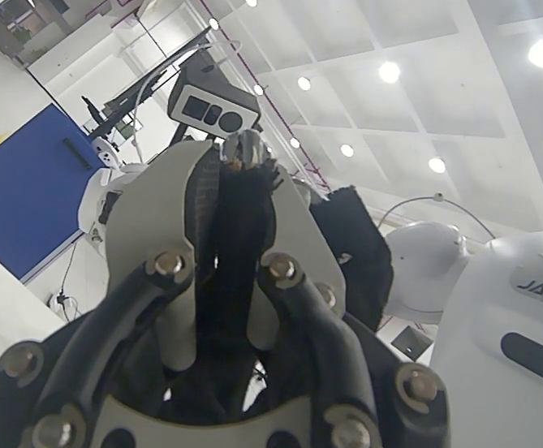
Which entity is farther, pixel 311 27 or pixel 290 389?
pixel 311 27

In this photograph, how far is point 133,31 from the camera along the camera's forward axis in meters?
6.433

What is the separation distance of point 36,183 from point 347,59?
15.303ft

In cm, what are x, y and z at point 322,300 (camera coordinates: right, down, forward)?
(1.1, 1.6, 8.8)

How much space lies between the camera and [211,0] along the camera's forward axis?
643.4 cm

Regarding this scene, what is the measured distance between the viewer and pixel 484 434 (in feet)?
1.238

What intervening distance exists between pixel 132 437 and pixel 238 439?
17mm

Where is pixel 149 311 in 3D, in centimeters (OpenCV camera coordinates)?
(-2.5, 1.8, 8.0)

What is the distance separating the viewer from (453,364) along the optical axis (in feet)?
1.403

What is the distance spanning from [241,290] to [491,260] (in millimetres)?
408

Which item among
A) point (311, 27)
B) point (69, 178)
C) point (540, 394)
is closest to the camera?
point (540, 394)

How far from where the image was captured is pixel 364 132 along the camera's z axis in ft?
19.147

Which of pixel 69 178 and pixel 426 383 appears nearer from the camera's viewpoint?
pixel 426 383

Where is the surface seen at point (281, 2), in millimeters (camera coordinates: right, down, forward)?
(172, -3090, 5186)

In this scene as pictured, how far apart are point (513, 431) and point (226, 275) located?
0.356 m

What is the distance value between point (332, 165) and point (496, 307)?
6853 mm

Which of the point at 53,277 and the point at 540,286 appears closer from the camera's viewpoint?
the point at 540,286

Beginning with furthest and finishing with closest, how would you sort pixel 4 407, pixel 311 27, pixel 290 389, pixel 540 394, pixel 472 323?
pixel 311 27 > pixel 472 323 > pixel 540 394 > pixel 290 389 > pixel 4 407

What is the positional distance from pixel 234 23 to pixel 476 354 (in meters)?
6.997

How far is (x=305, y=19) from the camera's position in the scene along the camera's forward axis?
508.0 centimetres

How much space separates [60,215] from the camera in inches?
49.46

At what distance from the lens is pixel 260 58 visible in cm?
655.8

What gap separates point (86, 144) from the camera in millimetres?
1228
